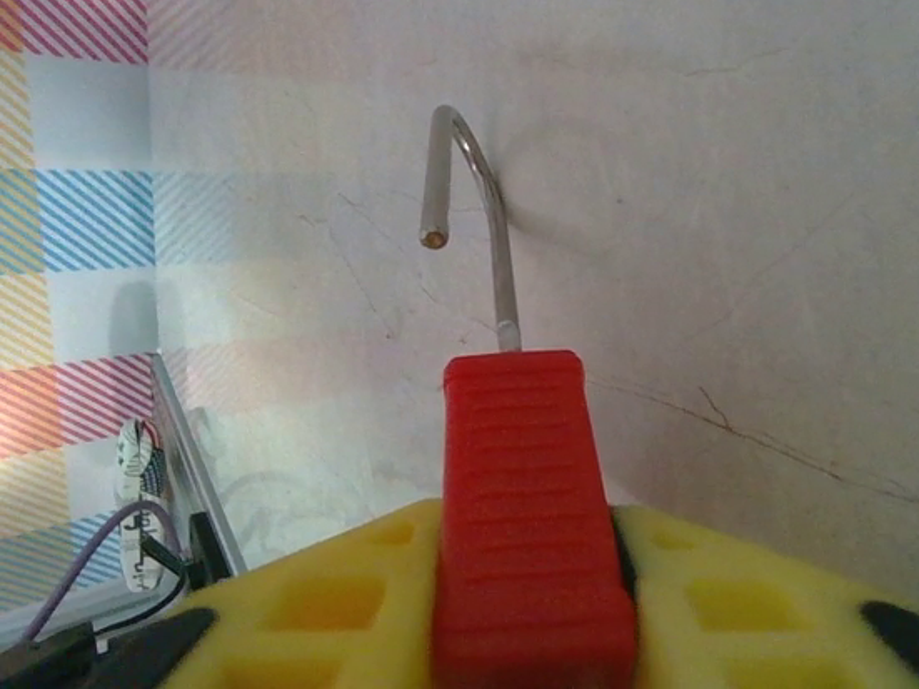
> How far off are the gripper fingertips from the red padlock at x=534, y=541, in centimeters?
1.9 centimeters.
